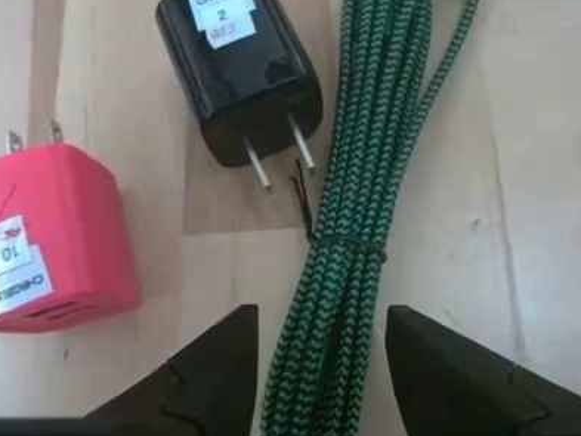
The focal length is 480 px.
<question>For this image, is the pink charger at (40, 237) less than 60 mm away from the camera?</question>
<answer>No</answer>
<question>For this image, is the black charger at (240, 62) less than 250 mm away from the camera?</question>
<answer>Yes</answer>
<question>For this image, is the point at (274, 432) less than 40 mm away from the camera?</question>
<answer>No</answer>
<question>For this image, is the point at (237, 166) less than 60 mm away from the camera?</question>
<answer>No</answer>
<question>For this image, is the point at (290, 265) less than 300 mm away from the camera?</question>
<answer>Yes</answer>
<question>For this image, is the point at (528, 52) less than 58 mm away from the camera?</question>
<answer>No</answer>
